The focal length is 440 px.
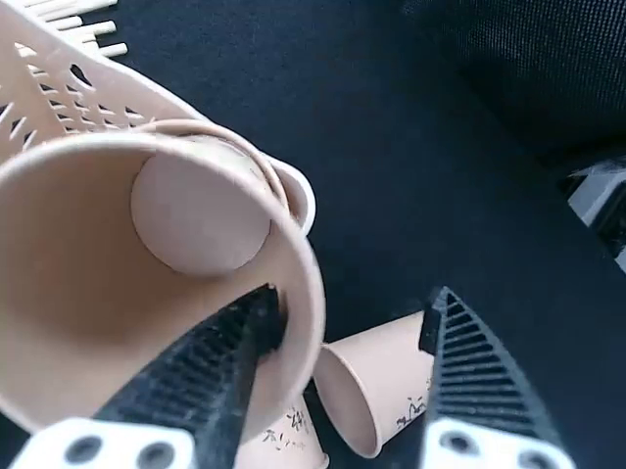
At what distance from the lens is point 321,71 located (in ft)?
1.177

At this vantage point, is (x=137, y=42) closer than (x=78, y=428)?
No

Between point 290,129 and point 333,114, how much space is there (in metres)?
0.039

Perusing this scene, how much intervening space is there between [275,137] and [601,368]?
0.327m

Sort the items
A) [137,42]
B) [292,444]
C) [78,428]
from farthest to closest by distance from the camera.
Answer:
[137,42] > [292,444] > [78,428]

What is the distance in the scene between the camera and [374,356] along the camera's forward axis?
0.857ft

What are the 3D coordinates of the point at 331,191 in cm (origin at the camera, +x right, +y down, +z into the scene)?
(1.4, -3.3, 34.4)

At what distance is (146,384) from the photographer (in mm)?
91

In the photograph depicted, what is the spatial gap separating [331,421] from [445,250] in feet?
0.516

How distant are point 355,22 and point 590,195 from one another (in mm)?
763

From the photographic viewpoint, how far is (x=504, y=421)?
0.278 ft

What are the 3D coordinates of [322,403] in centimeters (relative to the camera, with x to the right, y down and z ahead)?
(0.7, 11.8, 31.4)

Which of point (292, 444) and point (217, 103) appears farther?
point (217, 103)

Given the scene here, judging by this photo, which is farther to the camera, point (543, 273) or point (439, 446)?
point (543, 273)

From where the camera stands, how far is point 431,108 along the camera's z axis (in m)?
0.377

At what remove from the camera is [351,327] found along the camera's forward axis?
0.330 meters

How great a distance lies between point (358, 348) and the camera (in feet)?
0.869

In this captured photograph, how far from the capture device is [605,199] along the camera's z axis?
2.998 feet

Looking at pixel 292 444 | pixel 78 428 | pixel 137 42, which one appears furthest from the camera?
pixel 137 42

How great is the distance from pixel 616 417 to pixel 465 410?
1.234 ft

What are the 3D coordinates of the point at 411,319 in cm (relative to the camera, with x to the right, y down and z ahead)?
(6.6, 5.7, 30.1)

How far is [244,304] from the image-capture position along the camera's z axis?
0.120 metres

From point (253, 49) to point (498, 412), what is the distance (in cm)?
32.8
